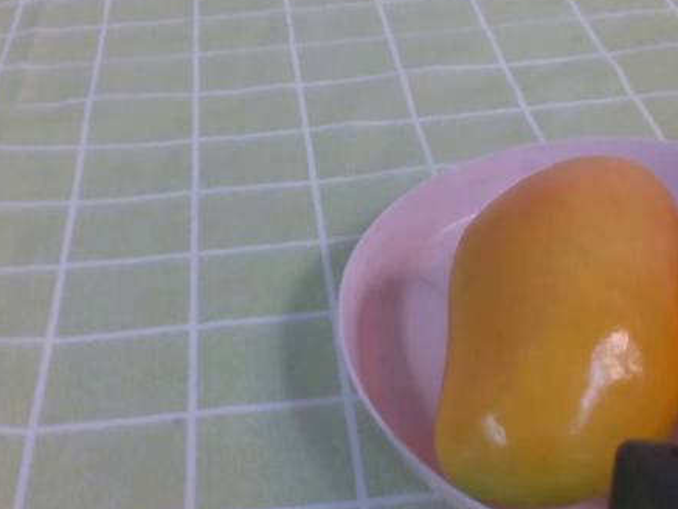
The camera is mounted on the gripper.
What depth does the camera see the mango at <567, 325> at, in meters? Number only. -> 0.230
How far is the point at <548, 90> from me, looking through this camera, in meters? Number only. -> 0.431
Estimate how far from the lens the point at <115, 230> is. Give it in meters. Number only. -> 0.364
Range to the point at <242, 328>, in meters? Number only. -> 0.318
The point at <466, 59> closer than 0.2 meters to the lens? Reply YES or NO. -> NO
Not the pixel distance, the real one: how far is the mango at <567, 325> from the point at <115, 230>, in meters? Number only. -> 0.196
